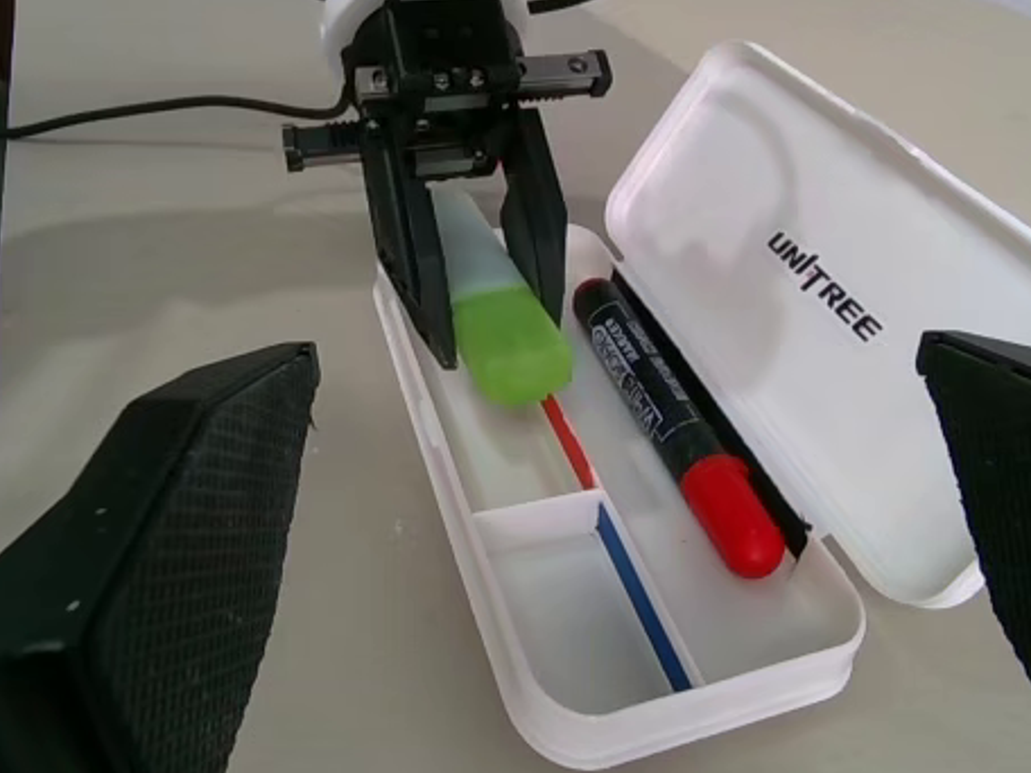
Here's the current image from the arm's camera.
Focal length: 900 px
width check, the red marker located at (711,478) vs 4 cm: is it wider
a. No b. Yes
a.
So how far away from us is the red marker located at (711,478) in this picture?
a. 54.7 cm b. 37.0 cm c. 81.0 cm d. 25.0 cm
d.
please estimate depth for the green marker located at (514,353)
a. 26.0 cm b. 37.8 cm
a.
